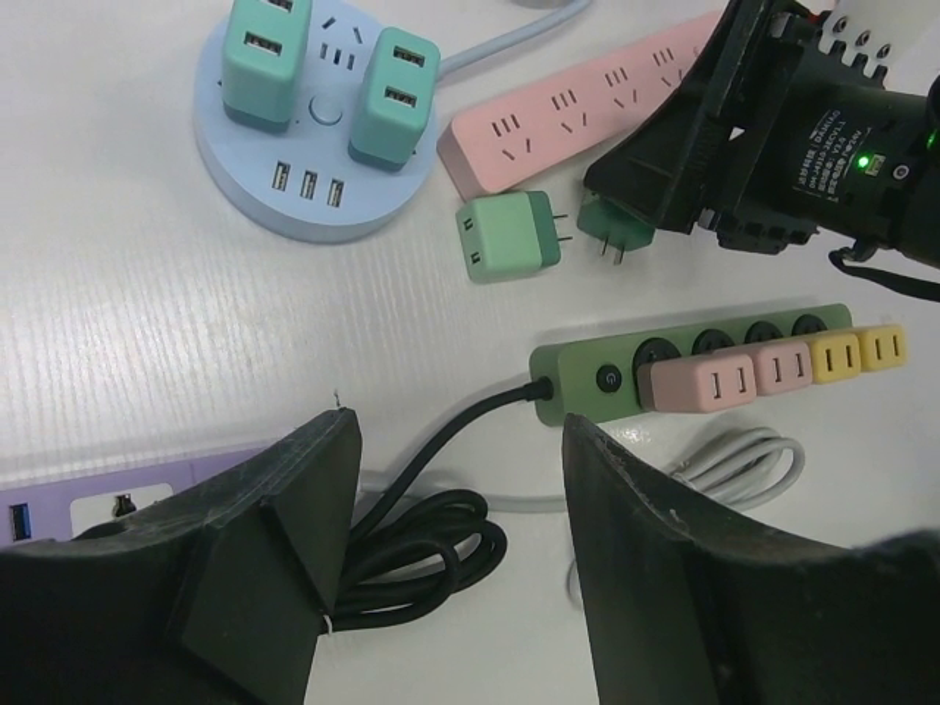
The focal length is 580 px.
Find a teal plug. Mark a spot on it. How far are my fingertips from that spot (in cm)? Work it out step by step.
Where the fingertips would meet: at (458, 420), depth ≈ 15.0 cm
Teal plug: at (269, 30), depth ≈ 20.4 cm
Ahead = object depth − fingertip depth = 20.4 − 15.0 = 5.4 cm
Right of the fingertips ≈ -7.0 cm
Down from the fingertips ≈ -13.4 cm
Straight-line distance = √(ahead² + right² + down²) = √(5.4² + (-7.0)² + (-13.4)²) = 16.1 cm
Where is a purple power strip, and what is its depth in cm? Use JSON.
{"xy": [47, 500], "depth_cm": 20.5}
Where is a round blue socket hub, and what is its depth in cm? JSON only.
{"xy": [295, 182], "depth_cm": 25.0}
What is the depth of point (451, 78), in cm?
31.6
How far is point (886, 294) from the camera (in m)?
0.465
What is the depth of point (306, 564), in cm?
10.4
